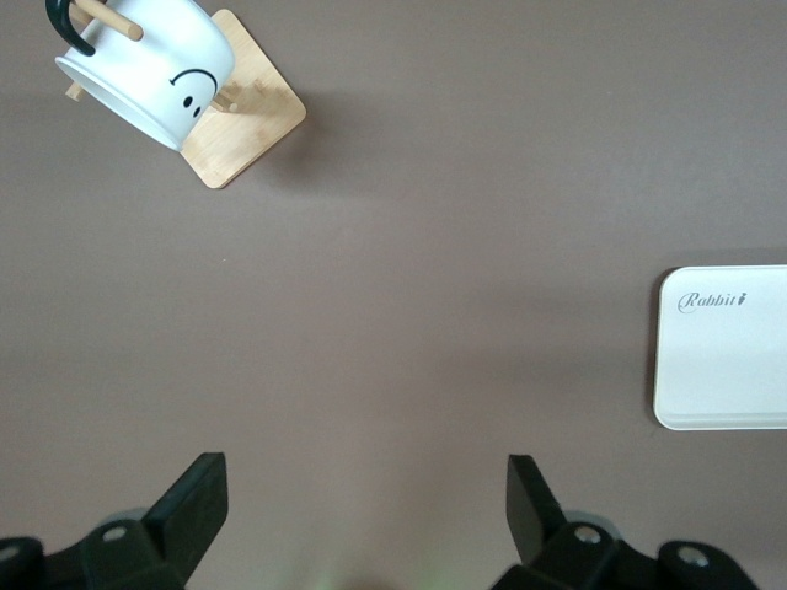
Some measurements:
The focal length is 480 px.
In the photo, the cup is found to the left of the gripper.
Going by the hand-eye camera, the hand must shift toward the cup up.
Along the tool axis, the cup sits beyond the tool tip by 0.179 meters.
